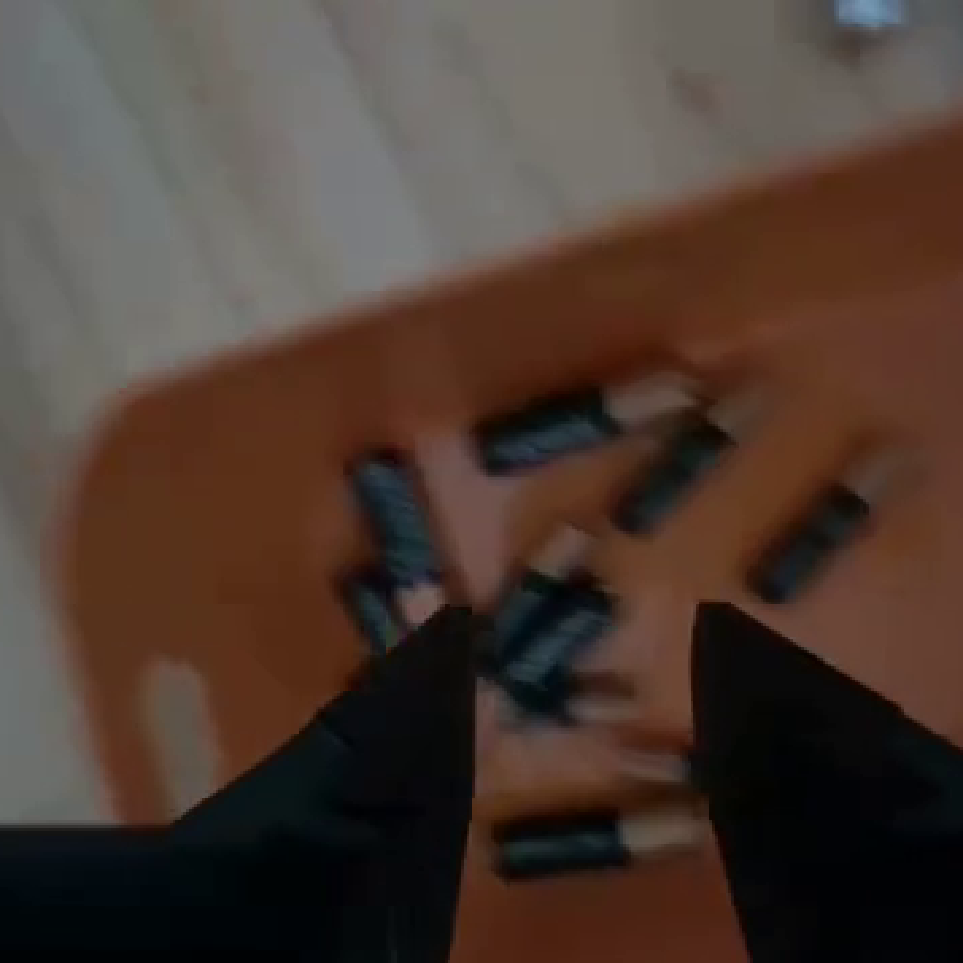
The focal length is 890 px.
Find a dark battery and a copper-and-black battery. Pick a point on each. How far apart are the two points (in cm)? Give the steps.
Dark battery: pixel (608, 837), depth ≈ 19.8 cm
Copper-and-black battery: pixel (565, 422), depth ≈ 18.3 cm
Offset in the image plane ≈ 9.3 cm
Depth offset = 19.8 - 18.3 = 1.5 cm
Total distance = sqrt(offset in the image plane^2 + depth offset^2) = sqrt(9.3^2 + 1.5^2) = 9.4 cm
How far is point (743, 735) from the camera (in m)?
0.083
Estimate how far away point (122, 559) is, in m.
0.158
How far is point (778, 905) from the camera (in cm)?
7.8
